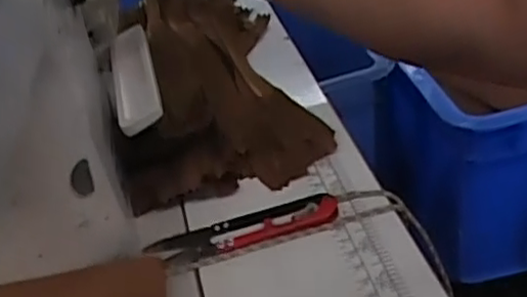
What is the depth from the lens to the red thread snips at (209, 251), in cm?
36.6
